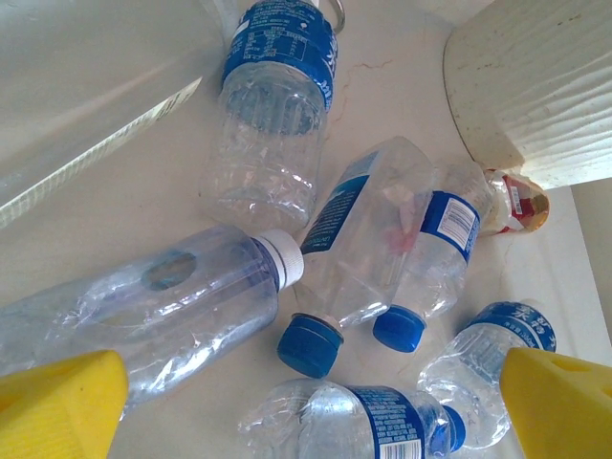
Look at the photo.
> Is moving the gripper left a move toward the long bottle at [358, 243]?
No.
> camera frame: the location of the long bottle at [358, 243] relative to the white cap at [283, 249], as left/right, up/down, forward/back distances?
Right: 4.0 centimetres, up: 0.2 centimetres and forward: 2.0 centimetres.
